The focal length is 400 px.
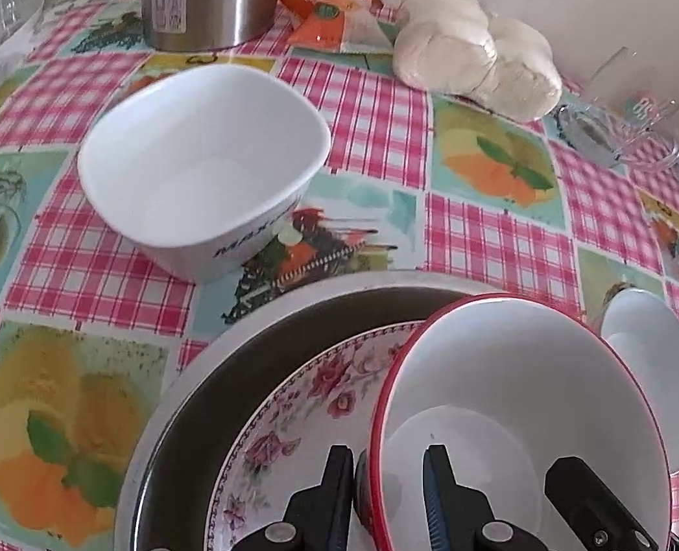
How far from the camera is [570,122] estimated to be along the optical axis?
335mm

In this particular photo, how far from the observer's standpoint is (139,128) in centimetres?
18.2

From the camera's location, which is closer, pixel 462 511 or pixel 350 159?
pixel 462 511

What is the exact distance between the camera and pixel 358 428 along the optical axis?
14.6 cm

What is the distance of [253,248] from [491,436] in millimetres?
137

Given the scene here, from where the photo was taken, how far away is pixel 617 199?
312 millimetres

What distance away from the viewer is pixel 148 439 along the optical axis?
0.351 ft

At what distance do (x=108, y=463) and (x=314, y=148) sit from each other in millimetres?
173

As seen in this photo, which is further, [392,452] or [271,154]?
[271,154]

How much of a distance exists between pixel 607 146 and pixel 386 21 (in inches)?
10.34

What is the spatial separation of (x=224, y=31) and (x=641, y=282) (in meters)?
0.41

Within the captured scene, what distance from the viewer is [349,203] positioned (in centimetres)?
23.9

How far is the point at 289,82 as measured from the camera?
0.28 m

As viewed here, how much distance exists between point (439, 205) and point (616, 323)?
5.32 inches

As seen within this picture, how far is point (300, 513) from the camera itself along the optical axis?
0.08 meters

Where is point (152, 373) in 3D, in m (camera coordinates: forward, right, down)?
(0.174, -0.092, 0.043)

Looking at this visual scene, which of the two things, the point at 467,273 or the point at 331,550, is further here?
the point at 467,273

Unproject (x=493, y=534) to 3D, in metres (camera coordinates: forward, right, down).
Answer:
(0.064, 0.031, 0.052)

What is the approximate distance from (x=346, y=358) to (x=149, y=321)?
0.11 meters

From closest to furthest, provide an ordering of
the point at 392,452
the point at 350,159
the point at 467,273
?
1. the point at 392,452
2. the point at 467,273
3. the point at 350,159

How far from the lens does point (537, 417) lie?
0.447 feet

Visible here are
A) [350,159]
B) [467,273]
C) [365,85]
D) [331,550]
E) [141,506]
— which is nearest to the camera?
[331,550]

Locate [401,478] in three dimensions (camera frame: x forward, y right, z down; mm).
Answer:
(125, 21, 71)
